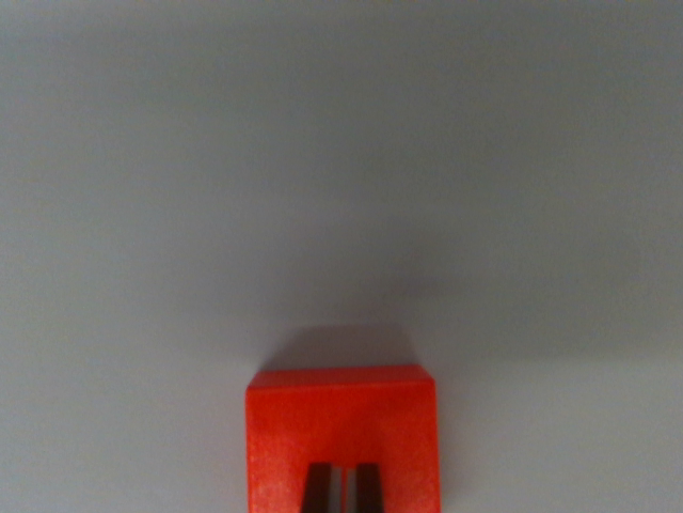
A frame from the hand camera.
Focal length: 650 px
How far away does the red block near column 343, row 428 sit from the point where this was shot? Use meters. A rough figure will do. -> Approx. 0.15 m.
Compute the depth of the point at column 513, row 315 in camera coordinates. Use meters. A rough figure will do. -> Approx. 0.17 m.
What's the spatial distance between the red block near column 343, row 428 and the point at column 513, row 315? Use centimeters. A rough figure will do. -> Approx. 5 cm.
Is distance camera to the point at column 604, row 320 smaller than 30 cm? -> Yes.
